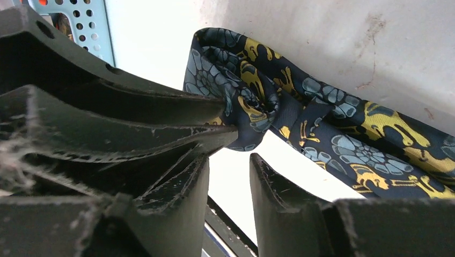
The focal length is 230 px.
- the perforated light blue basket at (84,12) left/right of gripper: Left.
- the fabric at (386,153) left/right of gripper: Right.
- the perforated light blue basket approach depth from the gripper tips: 8.6 in.
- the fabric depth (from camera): 5.2 in.
